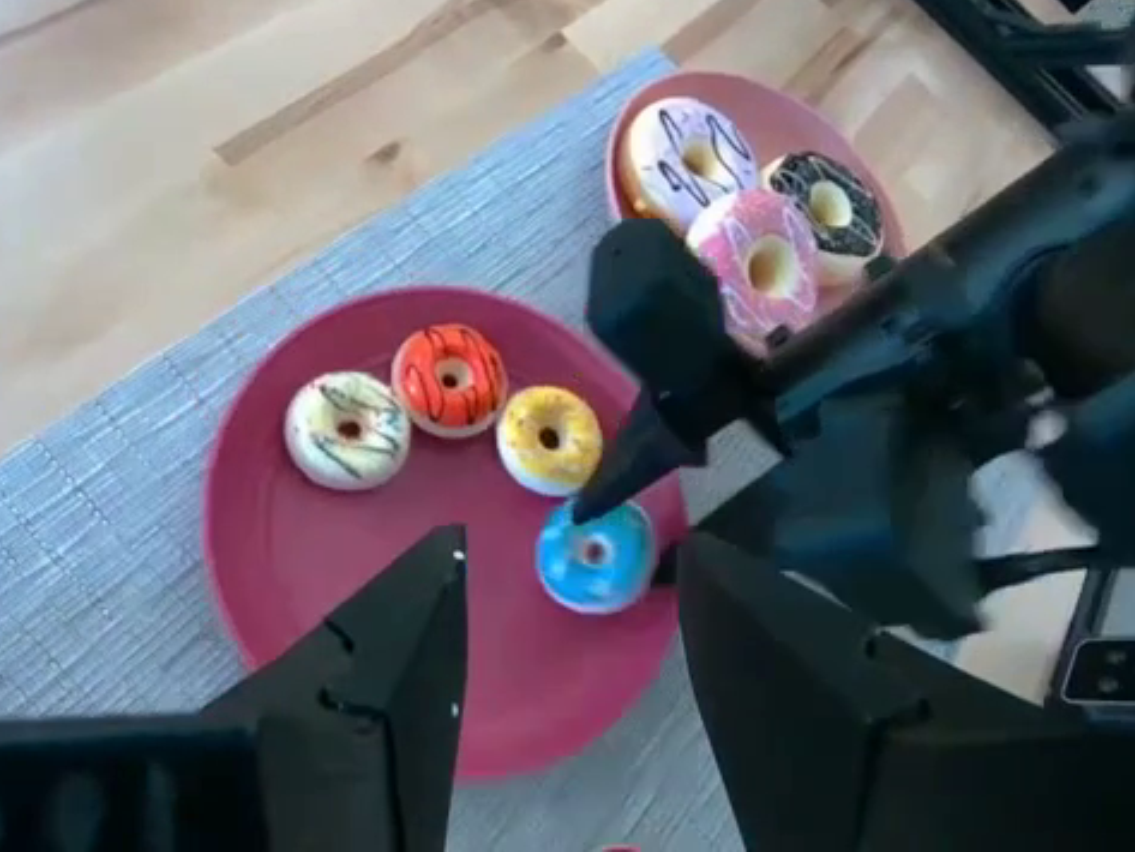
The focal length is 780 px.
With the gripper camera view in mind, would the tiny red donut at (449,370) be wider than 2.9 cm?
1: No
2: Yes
2
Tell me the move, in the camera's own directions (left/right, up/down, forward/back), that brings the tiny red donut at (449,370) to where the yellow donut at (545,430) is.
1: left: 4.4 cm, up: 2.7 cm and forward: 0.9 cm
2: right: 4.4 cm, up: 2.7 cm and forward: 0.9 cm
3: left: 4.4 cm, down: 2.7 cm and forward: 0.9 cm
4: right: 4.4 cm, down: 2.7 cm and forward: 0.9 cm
4
